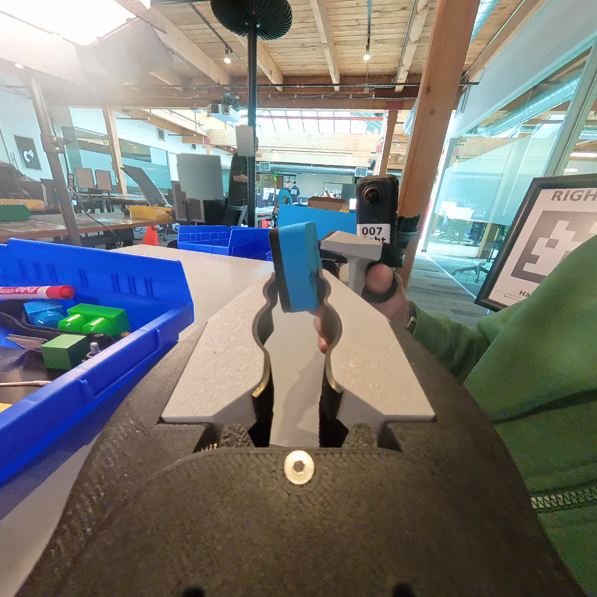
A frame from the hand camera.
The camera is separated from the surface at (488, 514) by 47 mm.
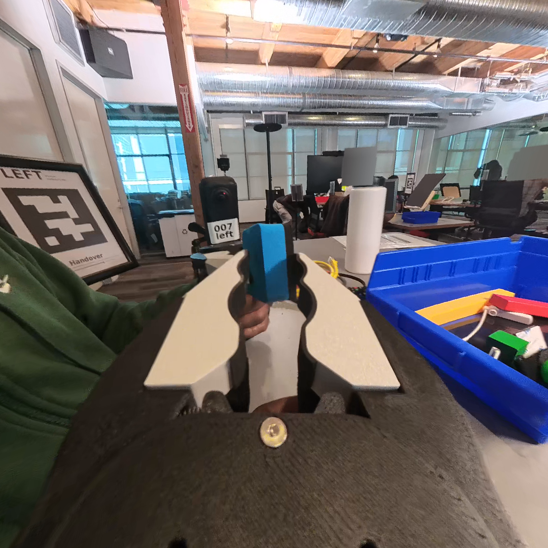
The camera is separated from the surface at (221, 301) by 92 mm.
